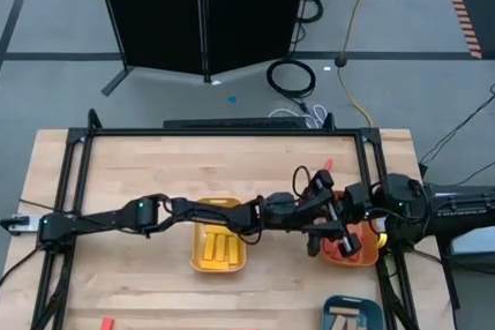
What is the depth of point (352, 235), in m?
0.704
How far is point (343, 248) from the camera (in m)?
0.750
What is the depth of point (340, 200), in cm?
75.2
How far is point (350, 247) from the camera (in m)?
0.721
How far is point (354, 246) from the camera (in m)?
0.694
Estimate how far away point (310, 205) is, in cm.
74.8
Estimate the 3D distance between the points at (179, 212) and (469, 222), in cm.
64.8
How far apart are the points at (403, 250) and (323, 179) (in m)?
0.339
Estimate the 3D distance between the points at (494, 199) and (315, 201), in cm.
35.3
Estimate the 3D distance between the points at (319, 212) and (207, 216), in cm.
26.7
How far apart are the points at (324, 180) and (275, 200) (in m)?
0.140
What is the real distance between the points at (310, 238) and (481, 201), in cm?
35.8
